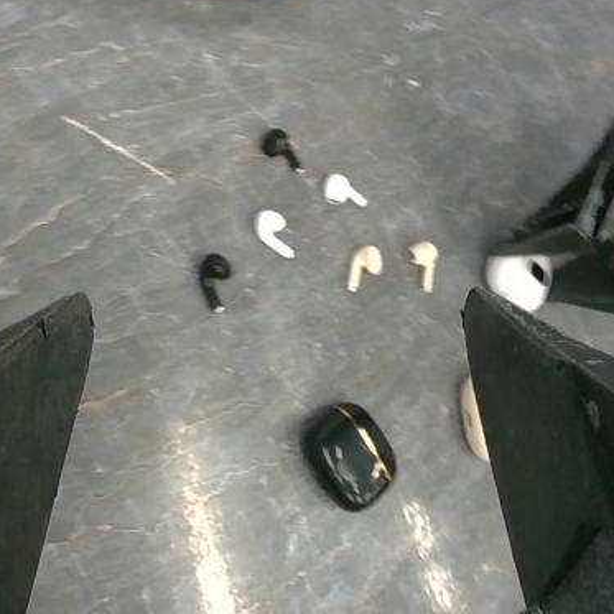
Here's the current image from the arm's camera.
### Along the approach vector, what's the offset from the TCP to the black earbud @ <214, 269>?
roughly 0.12 metres

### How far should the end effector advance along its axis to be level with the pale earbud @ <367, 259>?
roughly 0.16 metres

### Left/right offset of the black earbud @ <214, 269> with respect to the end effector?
left by 0.04 metres

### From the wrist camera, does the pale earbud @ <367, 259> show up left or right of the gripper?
right

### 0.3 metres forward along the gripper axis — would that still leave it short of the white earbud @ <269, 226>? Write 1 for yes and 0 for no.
0

